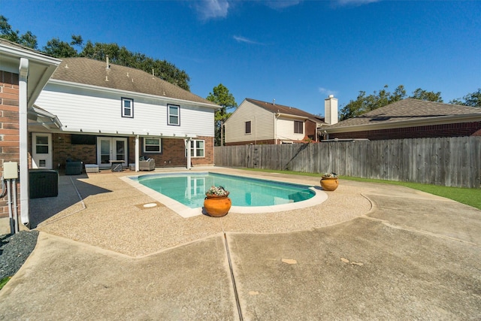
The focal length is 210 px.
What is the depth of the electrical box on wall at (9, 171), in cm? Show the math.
Edges: (10, 161), (10, 179)
True size ~ 30.7 cm
Size in pixels = 179 - 161 = 18 px
Distance = focal length * true size / size in pixels = 210 * 30.7 / 18 = 358.2 cm
